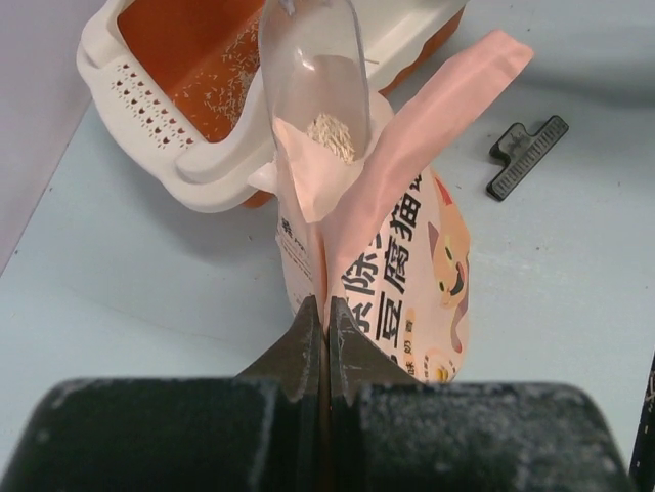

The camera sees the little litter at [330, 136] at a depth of 20.5 centimeters.
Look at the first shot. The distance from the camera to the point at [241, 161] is 33.5 centimeters.
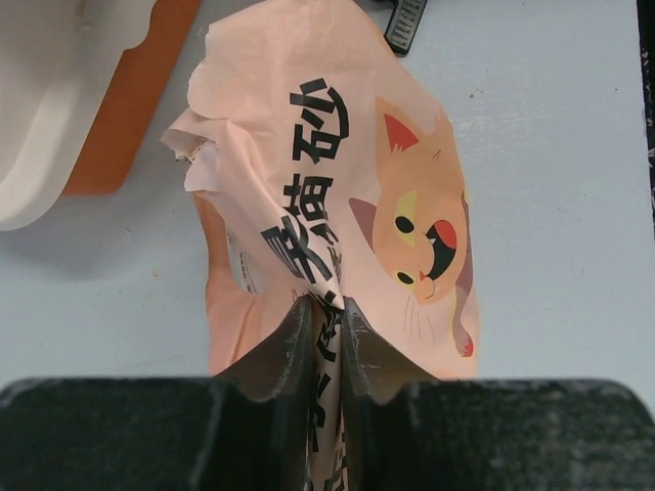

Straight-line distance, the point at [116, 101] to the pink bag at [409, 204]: 21.9 centimeters.
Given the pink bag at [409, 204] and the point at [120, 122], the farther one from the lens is the point at [120, 122].
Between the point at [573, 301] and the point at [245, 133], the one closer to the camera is the point at [245, 133].
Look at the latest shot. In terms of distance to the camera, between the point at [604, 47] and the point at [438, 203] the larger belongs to the point at [604, 47].
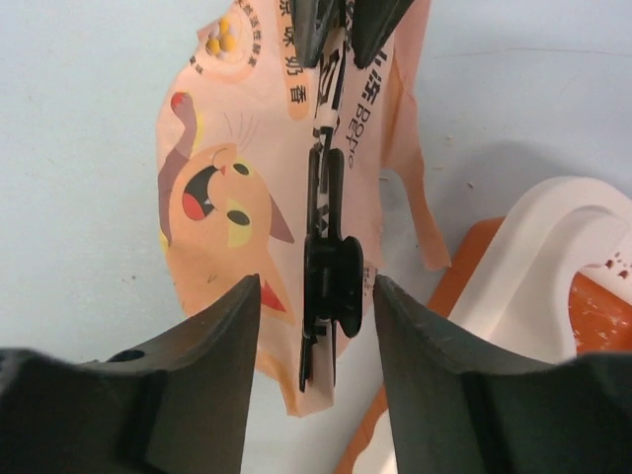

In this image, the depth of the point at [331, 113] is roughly 14.8 centimeters.
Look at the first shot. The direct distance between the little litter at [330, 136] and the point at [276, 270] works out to 24.3 centimeters.
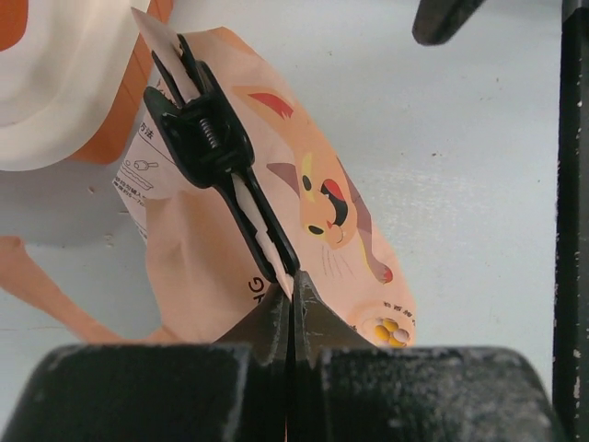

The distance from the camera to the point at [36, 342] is 27.5 centimeters.
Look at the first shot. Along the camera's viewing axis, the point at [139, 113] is 38.3 centimeters out.
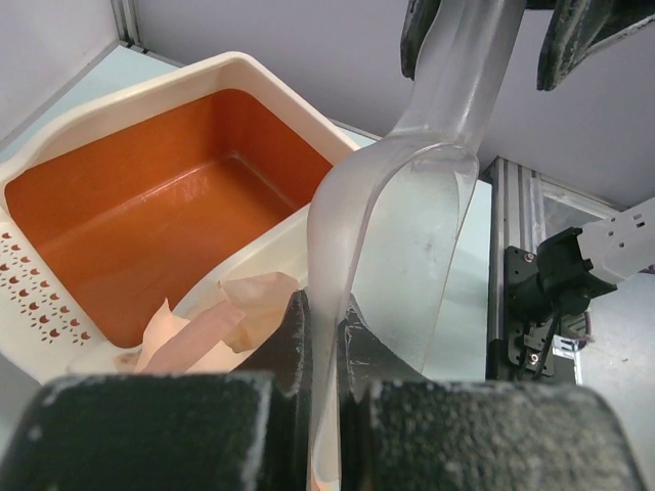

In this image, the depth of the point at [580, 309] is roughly 49.2 centimeters.
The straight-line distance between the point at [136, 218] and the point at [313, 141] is 24.9 centimeters.
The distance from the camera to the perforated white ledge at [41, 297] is 34.1 centimeters.
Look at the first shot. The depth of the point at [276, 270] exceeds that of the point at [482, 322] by 5.7 centimeters.
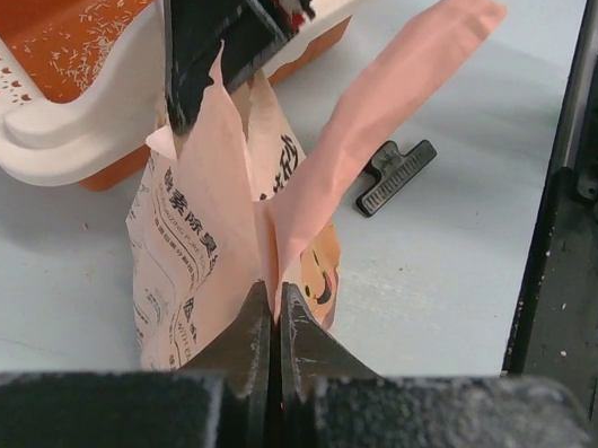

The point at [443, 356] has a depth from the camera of 38.2 centimeters.
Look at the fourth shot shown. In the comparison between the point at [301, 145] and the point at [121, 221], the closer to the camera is the point at [301, 145].
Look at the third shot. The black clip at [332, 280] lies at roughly 14.8 centimeters from the camera.
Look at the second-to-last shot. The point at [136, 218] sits 51.5 centimeters from the camera.
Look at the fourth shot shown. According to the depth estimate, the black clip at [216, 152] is 11.4 centimeters from the camera.
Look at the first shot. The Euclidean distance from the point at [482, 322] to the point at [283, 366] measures 32.7 centimeters.
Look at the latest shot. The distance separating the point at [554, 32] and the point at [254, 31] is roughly 46.6 centimeters.
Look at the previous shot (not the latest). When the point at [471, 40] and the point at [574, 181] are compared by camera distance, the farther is the point at [574, 181].
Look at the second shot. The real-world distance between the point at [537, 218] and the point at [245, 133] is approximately 22.6 centimeters.
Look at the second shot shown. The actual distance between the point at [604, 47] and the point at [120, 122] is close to 34.2 centimeters.
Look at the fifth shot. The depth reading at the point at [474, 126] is 12.4 centimeters.
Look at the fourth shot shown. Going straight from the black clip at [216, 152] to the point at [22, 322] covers 27.2 centimeters.
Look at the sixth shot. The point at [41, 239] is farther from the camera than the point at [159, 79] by 7.2 centimeters.
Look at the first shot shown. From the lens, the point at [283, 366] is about 8.3 centimeters away.
